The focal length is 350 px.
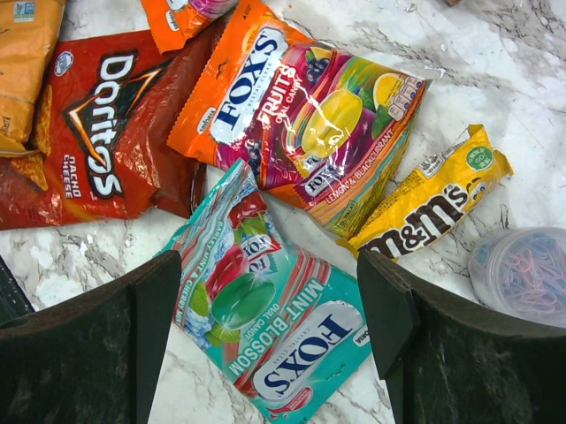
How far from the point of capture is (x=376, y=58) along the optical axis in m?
0.275

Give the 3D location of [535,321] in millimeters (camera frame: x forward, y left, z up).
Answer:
(203, -148, -63)

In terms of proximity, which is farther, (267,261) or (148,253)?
(148,253)

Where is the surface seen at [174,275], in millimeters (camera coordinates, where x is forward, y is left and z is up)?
(139, 44, -25)

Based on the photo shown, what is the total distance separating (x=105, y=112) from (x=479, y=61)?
29.5 centimetres

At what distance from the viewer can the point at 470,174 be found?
219 millimetres

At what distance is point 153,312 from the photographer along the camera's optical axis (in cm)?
11.5

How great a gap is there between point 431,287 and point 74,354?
90 millimetres

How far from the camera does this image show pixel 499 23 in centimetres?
26.1

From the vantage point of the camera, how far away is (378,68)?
0.813 feet

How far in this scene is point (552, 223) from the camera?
245 millimetres

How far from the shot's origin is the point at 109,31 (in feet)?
1.052

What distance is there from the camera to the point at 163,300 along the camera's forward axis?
125 millimetres

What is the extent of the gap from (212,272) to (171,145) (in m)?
0.104

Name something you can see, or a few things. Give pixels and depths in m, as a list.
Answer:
- small translucent cup (522, 275): 0.208 m

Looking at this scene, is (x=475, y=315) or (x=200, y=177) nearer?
(x=475, y=315)

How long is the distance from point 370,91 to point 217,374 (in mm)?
247

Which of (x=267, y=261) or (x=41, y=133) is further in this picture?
(x=41, y=133)
